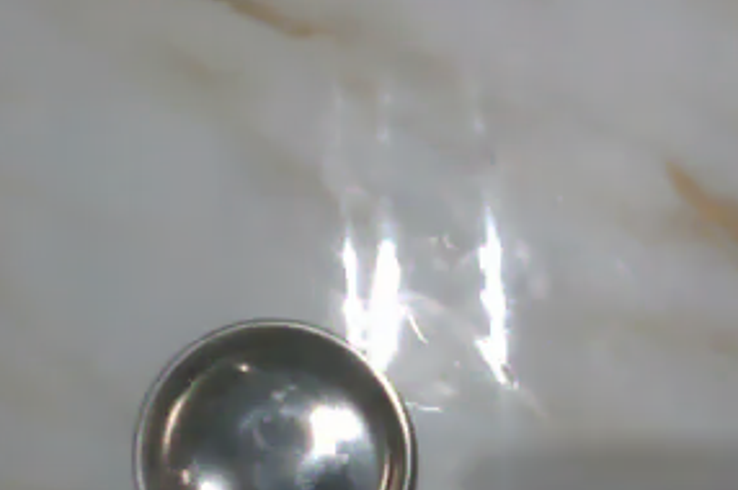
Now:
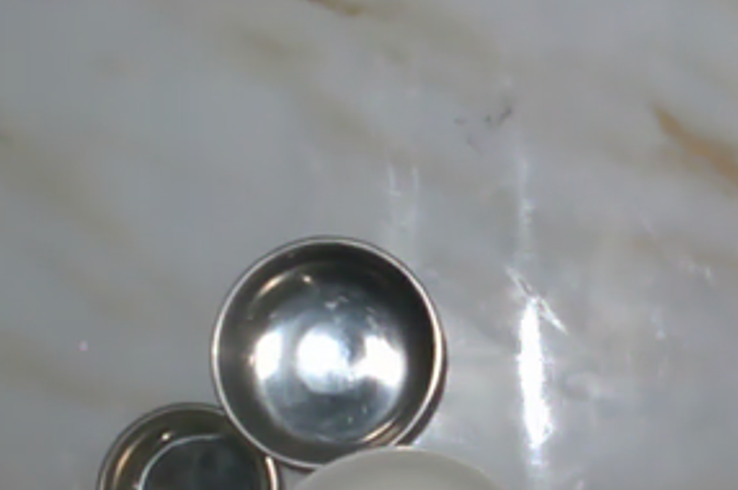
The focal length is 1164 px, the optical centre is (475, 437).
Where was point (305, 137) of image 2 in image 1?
[244, 188]
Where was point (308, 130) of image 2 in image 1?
[247, 179]
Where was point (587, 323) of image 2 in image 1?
[575, 414]
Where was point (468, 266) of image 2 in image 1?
[441, 350]
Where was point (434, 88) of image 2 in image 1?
[401, 131]
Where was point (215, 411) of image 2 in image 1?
out of view
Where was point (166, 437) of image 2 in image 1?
out of view
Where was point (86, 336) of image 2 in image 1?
out of view
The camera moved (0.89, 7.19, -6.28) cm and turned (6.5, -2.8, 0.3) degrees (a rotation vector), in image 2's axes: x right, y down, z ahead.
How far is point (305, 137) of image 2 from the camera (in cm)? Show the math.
Match in image 1: (244, 188)
Lens distortion: small
Without the rotation = (244, 188) rotated by (-6.5, 2.8, -0.3) degrees = (305, 326)
Disparity in y = 326 − 137 = 189 px
Pixels from centre = 326 − 437 = -111 px
Depth = (focal length × move down − pixels from centre × move ahead) / disparity = (1164 × 7.19 − (-111) × (-6.28)) / 189 = (8369.16 − 697.08) / 189 = 7672.08 / 189 = 40.6 cm
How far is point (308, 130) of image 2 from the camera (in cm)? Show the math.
Match in image 1: (247, 179)
Lens distortion: small
Without the rotation = (247, 179) rotated by (-6.5, 2.8, -0.3) degrees = (308, 317)
Disparity in y = 317 − 130 = 187 px
Pixels from centre = 317 − 437 = -120 px
Depth = (focal length × move down − pixels from centre × move ahead) / disparity = (1164 × 7.19 − (-120) × (-6.28)) / 187 = (8369.16 − 753.6) / 187 = 7615.56 / 187 = 40.7 cm
